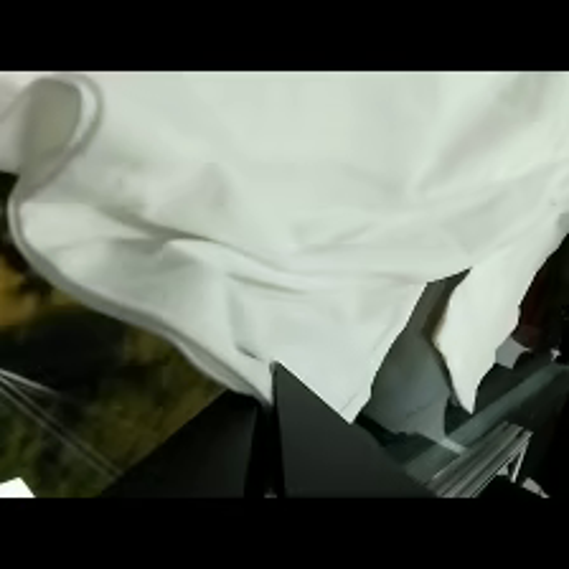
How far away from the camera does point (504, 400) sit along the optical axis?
2.256 feet

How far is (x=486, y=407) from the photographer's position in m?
0.64

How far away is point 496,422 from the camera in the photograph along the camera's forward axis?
27.66 inches

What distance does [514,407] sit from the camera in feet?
2.45

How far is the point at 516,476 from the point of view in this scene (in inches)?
34.28

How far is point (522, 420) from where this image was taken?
2.631ft

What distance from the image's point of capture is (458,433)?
597 millimetres

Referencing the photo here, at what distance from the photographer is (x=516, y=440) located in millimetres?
800
